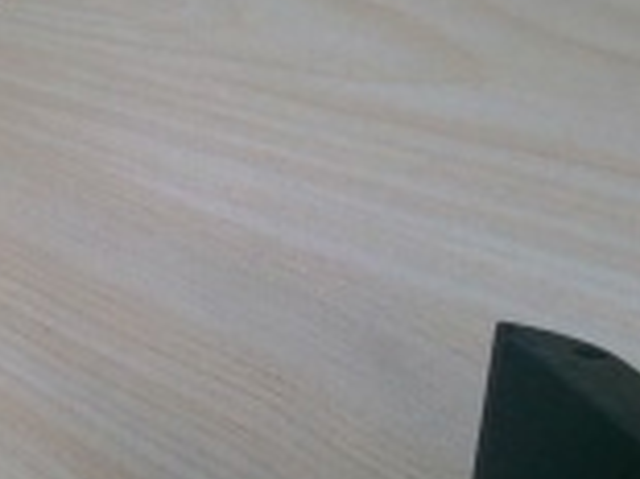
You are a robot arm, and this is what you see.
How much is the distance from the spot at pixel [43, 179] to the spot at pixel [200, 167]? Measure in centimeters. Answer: Roughly 3.5 centimeters.
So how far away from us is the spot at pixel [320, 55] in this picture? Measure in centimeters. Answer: Its depth is about 20.0 centimeters.
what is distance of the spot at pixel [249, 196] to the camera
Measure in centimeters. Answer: 18.2 centimeters or so.
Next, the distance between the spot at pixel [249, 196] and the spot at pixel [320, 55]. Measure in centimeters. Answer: Estimated: 3.8 centimeters.
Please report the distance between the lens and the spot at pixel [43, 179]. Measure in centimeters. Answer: Somewhere near 19.1 centimeters.
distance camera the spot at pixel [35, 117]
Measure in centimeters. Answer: Roughly 20.2 centimeters from the viewpoint.
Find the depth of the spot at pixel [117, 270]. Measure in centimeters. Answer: That's 17.6 centimeters.
